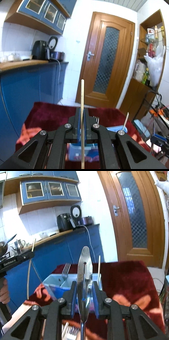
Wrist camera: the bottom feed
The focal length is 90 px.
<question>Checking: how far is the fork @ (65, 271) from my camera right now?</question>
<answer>28.7 centimetres.</answer>
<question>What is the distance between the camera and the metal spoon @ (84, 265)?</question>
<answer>13.1 centimetres.</answer>
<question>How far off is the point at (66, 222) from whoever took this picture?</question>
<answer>120.0 centimetres.</answer>
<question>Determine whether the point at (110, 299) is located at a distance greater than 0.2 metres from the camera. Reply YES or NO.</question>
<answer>NO.</answer>
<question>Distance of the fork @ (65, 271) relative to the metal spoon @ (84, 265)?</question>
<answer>17.4 centimetres.</answer>
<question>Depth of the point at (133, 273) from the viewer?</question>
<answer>35.0 centimetres.</answer>
